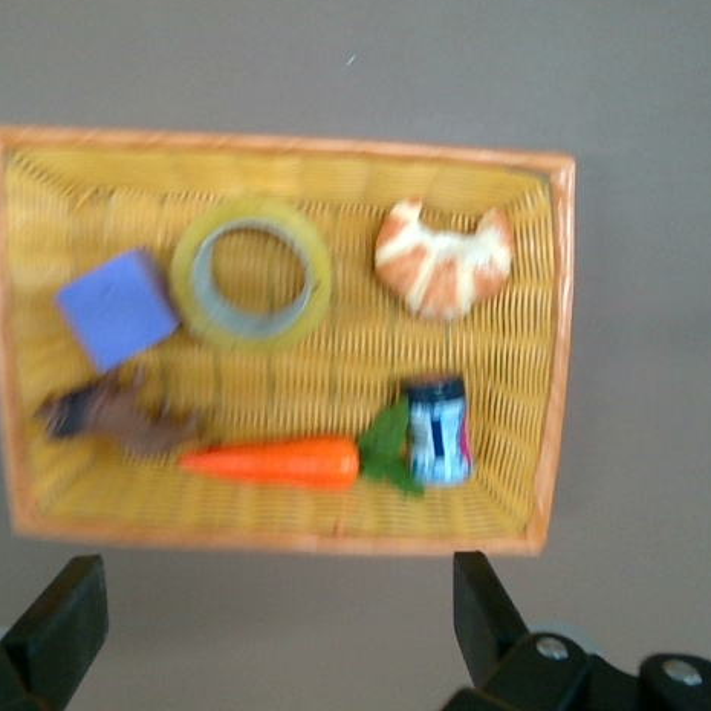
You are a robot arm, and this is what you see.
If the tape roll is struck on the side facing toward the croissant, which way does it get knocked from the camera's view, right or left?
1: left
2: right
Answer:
1: left
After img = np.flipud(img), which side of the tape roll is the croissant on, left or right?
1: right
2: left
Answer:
1: right
